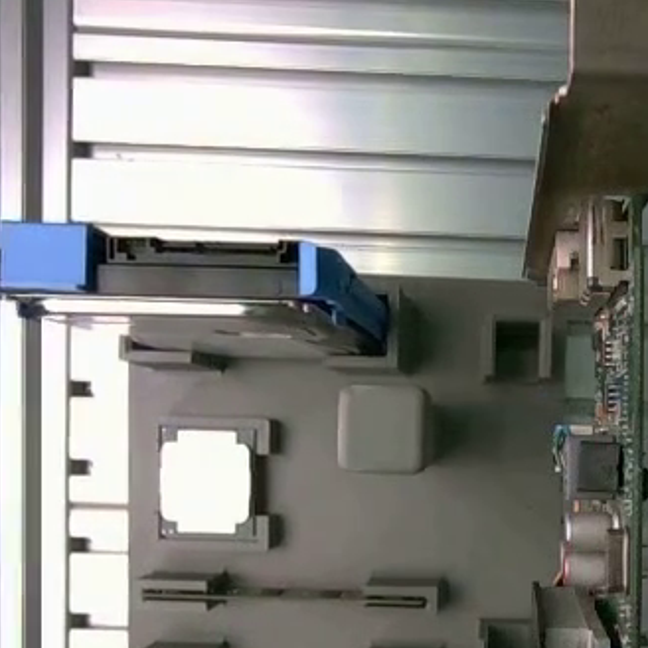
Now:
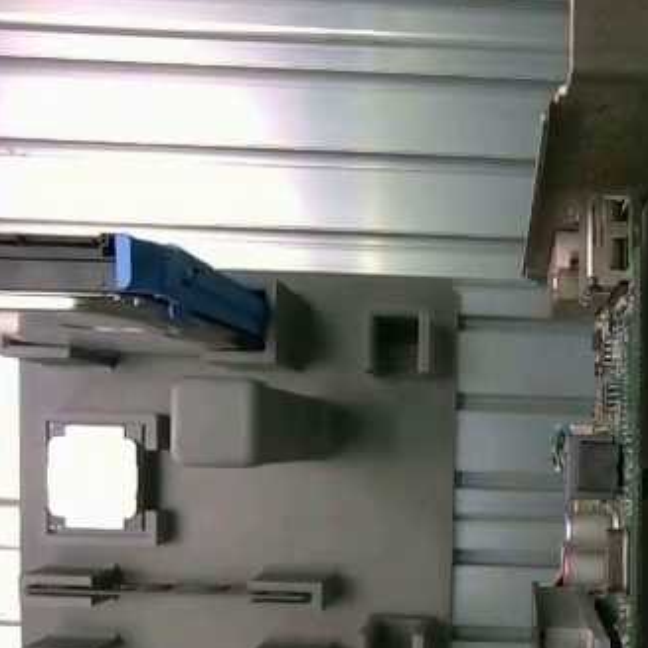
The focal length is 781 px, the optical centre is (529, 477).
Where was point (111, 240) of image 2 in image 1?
[290, 247]
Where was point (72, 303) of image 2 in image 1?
[241, 309]
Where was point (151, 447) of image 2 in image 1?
[262, 452]
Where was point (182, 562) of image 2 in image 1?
[289, 566]
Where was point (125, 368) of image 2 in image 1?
[235, 372]
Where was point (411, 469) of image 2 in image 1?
[520, 473]
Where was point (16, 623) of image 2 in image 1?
[123, 627]
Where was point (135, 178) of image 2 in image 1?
[243, 183]
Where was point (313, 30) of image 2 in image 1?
[422, 36]
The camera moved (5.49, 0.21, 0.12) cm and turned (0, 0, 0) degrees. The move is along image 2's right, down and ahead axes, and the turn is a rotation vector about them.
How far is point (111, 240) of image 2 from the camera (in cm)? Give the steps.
Match in image 1: (290, 247)
Lens distortion: small
With the camera's turn undone = (290, 247) rotated by (0, 0, 0) degrees = (290, 247)
Shift in x = 290 − 111 = 179 px
Pixels from centre = 290 − 529 = -239 px
Depth = (focal length × move right − pixels from centre × move ahead) / shift = (781 × 5.49 − (-239) × 0.12) / 179 = (4287.69 − (-28.68)) / 179 = 4316.37 / 179 = 24.1 cm
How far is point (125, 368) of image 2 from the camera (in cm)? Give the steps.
Match in image 1: (235, 372)
Lens distortion: small
With the camera's turn undone = (235, 372) rotated by (0, 0, 0) degrees = (235, 372)
Shift in x = 235 − 125 = 110 px
Pixels from centre = 235 − 529 = -294 px
Depth = (focal length × move right − pixels from centre × move ahead) / shift = (781 × 5.49 − (-294) × 0.12) / 110 = (4287.69 − (-35.28)) / 110 = 4322.97 / 110 = 39.3 cm
